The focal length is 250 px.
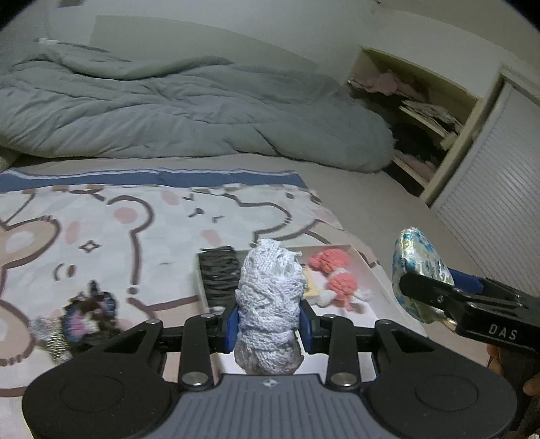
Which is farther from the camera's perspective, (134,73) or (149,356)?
(134,73)

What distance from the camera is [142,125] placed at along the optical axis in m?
0.552

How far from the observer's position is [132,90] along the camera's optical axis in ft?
2.017

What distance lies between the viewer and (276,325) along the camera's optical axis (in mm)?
123

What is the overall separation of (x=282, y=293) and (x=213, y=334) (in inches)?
1.69

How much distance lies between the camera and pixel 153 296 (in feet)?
1.072

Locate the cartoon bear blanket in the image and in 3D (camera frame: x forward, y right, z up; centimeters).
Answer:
(118,236), at (36.8, -25.3, 1.7)

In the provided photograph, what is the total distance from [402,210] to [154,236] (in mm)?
878

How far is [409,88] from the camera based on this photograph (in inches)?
42.99

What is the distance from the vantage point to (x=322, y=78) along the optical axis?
1.022 metres

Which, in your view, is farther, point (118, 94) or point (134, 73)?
point (134, 73)

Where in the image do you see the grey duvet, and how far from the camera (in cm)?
[169,111], 61.2 cm

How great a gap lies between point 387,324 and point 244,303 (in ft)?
0.236

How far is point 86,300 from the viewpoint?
0.725ft

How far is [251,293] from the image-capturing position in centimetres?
12.9

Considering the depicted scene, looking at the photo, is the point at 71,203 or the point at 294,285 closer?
the point at 294,285

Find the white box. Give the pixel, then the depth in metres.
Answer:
(381, 287), 0.435 metres

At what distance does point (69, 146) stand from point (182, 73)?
55.1 cm

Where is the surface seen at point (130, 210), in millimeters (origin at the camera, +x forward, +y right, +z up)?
(415, -259, 68)

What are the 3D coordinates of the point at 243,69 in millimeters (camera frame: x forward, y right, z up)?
(860, -111, 741)
